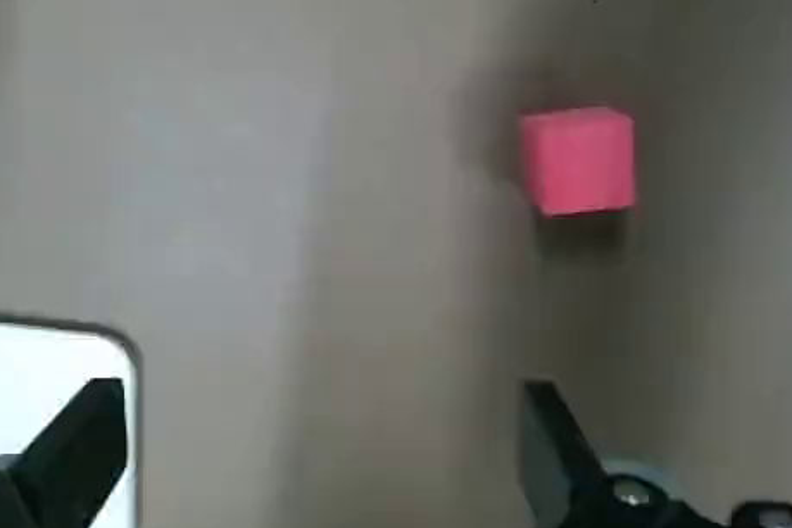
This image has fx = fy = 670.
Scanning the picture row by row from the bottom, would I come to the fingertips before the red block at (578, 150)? yes
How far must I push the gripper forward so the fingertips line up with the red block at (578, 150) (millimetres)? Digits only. 288
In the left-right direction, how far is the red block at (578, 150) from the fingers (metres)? right 0.145
